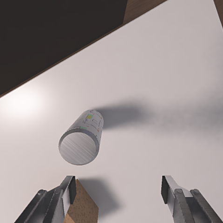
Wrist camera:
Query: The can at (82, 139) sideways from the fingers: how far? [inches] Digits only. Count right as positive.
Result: -2
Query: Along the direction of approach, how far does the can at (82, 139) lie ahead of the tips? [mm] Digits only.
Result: 38
